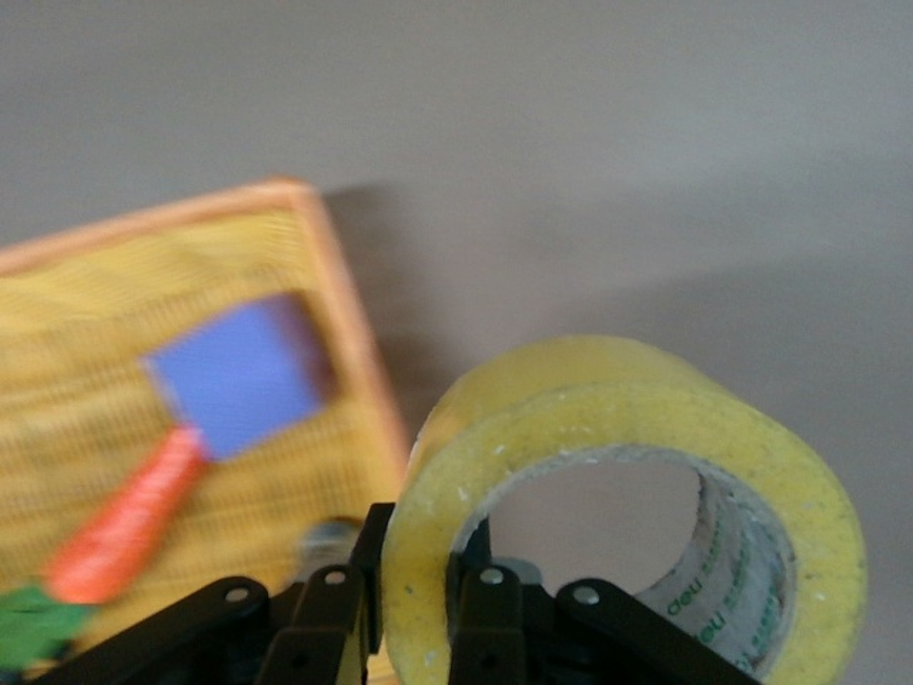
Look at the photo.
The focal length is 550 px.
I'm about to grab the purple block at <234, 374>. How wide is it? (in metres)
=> about 0.072 metres
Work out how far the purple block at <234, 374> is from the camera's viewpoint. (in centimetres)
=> about 26.2 centimetres
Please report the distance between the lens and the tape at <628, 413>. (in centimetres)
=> about 11.7 centimetres
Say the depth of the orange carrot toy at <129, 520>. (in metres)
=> about 0.307 metres
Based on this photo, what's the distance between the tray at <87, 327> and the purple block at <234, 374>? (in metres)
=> about 0.125 metres
